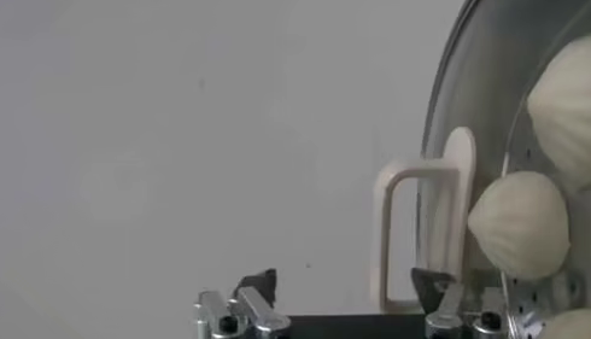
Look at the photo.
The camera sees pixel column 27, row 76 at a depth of 53.3 cm.
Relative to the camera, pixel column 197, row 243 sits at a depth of 52.3 cm.
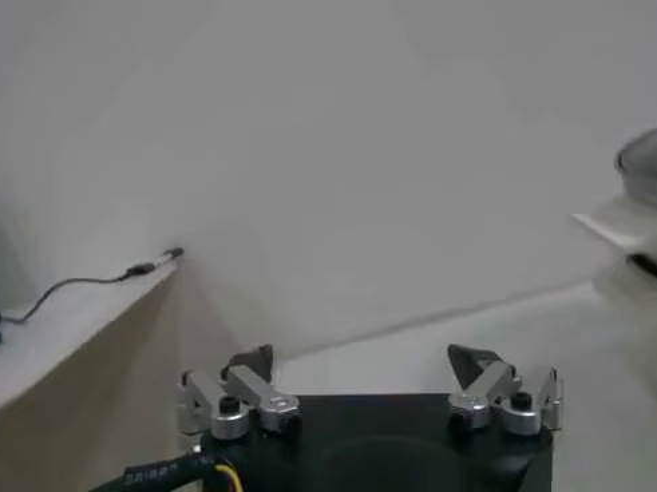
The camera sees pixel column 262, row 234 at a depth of 65.2 cm.
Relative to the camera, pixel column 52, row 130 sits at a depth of 64.3 cm.
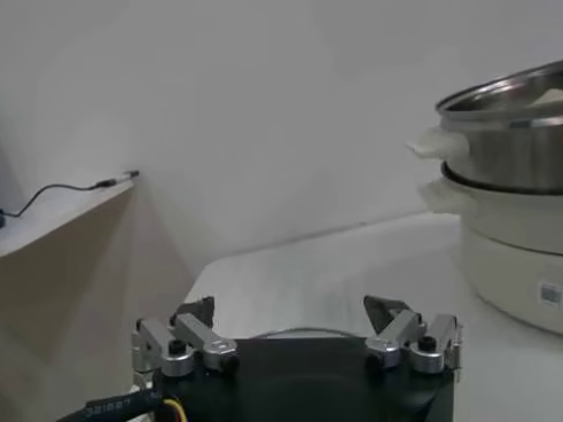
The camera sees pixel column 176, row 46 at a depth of 67.4 cm.
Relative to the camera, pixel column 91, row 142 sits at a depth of 74.3 cm.
